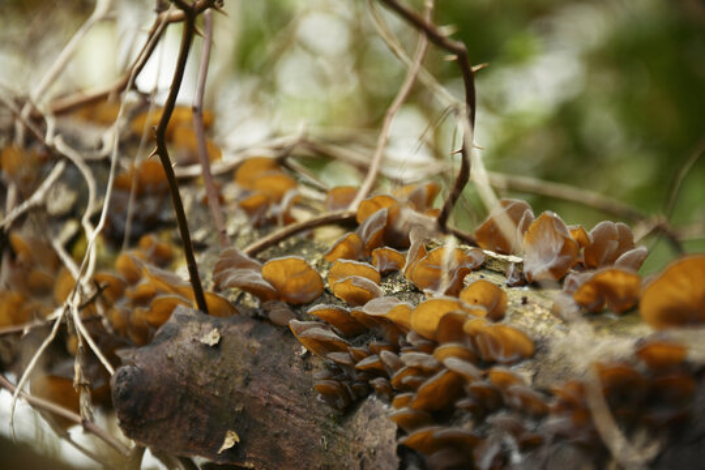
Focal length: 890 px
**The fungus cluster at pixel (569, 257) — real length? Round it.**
3in.

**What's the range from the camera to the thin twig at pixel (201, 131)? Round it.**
22in.

